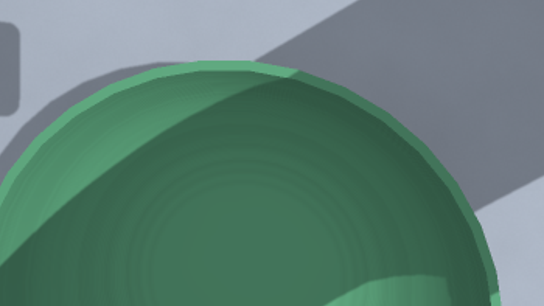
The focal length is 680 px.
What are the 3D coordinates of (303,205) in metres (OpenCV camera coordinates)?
(0.012, 0.019, 0.252)

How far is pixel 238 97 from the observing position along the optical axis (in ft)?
0.73

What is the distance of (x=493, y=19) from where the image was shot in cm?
23.8

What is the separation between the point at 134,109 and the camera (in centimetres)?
22.1

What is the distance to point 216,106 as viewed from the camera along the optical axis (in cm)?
22.8

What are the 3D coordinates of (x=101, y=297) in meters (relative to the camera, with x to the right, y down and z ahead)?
(-0.064, 0.054, 0.259)

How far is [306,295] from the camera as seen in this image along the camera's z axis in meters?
0.26

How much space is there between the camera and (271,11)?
24.4 cm

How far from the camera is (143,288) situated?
26.4 centimetres

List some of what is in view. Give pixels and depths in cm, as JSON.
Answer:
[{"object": "bowl", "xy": [230, 241], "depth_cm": 25.8}]

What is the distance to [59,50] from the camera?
0.835 ft
